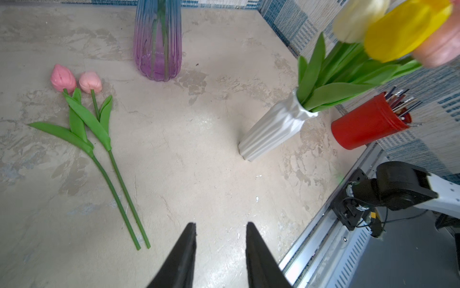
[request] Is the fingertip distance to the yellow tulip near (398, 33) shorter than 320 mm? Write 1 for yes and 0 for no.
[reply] 1
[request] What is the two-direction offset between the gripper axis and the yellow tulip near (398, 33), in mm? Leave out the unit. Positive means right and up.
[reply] (127, 99)
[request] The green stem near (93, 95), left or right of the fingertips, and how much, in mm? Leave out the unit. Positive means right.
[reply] -244
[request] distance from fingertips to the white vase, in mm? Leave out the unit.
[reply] 207
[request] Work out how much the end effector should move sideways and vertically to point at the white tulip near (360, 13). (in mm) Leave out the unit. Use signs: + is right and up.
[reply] (114, 115)
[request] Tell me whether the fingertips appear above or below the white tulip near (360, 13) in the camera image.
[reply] below
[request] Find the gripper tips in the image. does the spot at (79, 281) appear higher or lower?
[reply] lower
